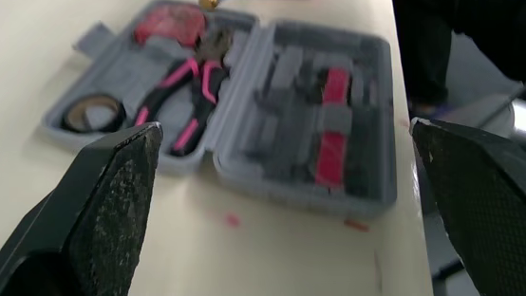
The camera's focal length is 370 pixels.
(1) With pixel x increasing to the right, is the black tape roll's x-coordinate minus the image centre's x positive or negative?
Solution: negative
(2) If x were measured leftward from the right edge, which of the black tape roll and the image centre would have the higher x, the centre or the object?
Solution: the object
